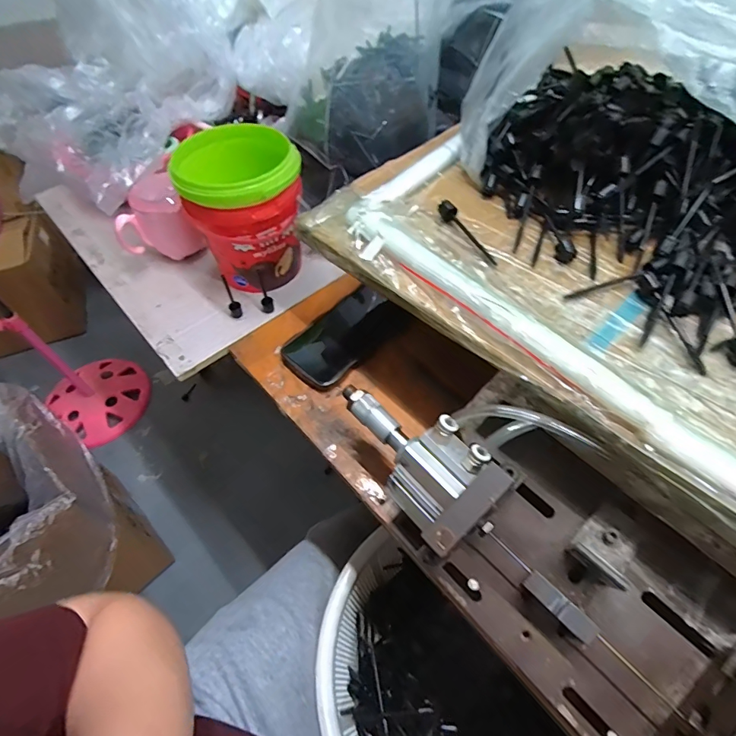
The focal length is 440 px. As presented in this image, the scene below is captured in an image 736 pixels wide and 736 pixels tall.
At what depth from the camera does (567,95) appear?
1.291 feet

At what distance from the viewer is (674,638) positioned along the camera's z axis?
11.52 inches

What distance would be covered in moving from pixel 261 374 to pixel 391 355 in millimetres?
143

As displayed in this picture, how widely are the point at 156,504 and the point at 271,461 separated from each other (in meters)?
0.32

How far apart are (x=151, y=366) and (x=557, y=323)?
153.9 centimetres

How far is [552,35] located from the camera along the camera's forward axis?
0.35 m

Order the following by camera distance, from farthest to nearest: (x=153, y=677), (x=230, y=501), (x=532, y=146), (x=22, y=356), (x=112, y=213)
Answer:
(x=22, y=356)
(x=230, y=501)
(x=112, y=213)
(x=532, y=146)
(x=153, y=677)

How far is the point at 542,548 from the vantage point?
332mm

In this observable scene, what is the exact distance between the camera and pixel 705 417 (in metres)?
0.28

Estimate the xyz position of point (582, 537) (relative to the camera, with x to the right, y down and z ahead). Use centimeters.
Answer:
(15.8, 12.5, 32.3)

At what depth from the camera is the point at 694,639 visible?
292 millimetres

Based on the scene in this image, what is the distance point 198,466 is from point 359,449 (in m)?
0.94

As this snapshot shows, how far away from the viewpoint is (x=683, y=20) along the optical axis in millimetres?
290

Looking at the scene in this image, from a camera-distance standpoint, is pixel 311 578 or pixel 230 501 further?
pixel 230 501

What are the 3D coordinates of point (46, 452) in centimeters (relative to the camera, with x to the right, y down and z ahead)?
(-54.9, 14.3, 74.8)

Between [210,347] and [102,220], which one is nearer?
[210,347]

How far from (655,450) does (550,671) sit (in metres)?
0.17

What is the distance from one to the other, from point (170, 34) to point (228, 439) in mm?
930

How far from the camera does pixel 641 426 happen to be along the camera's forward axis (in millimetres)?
270

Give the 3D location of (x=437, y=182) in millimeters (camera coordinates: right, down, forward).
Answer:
(70, -188, 443)

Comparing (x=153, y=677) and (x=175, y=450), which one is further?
(x=175, y=450)

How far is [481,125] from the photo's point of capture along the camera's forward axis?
389 mm

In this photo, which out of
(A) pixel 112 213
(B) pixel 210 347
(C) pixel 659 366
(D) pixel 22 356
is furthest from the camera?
(D) pixel 22 356
